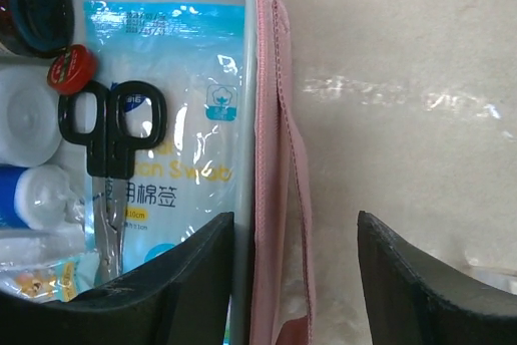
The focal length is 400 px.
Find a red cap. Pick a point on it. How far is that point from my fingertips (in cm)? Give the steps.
Where the fingertips would meet: at (296, 222), depth ≈ 14.9 cm
Red cap: at (73, 68), depth ≈ 17.9 cm
Ahead = object depth − fingertip depth = 17.9 − 14.9 = 3.0 cm
Right of the fingertips ≈ -10.3 cm
Down from the fingertips ≈ -6.7 cm
Total distance = √(ahead² + right² + down²) = √(3.0² + (-10.3)² + (-6.7)²) = 12.6 cm
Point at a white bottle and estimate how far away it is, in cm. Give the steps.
Pixel: (15, 125)
Edges: (16, 66), (16, 165)
Size in pixels = 165 − 66 = 99 px
Physical size ≈ 4.4 cm
Depth = focal length × physical size / size in pixels = 400 × 4.4 / 99 = 17.8 cm
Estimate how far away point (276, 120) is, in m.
0.14
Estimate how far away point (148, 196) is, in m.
0.20
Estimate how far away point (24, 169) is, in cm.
18.3
